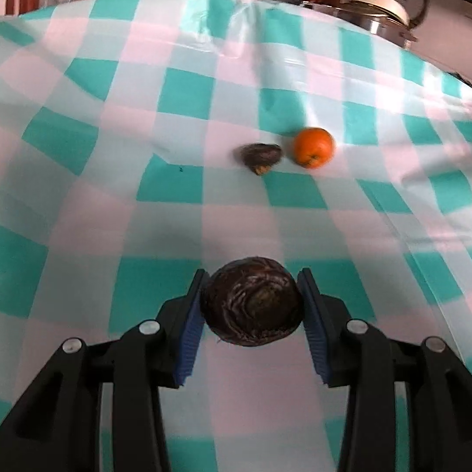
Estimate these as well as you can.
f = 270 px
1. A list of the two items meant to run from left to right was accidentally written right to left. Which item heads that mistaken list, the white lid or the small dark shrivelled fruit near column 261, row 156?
the white lid
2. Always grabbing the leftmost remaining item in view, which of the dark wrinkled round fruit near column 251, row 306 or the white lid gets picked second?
the white lid
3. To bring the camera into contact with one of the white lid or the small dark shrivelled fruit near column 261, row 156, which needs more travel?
the white lid
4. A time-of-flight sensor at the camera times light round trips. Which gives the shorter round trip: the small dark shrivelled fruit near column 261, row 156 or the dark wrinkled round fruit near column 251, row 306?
the dark wrinkled round fruit
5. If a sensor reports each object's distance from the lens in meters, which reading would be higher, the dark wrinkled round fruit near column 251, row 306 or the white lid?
the white lid
